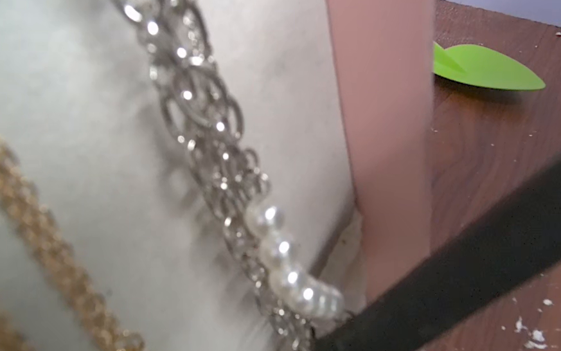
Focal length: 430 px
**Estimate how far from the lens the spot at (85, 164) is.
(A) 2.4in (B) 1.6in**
(A) 2.4in

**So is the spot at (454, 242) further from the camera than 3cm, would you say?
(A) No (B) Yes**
(B) Yes

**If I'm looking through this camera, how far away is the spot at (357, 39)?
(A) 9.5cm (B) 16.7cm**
(A) 9.5cm

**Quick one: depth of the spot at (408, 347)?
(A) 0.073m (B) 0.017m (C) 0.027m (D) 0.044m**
(A) 0.073m

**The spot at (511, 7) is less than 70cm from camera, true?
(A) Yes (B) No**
(A) Yes

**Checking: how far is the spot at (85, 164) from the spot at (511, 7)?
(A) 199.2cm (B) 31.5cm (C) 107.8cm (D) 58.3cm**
(D) 58.3cm

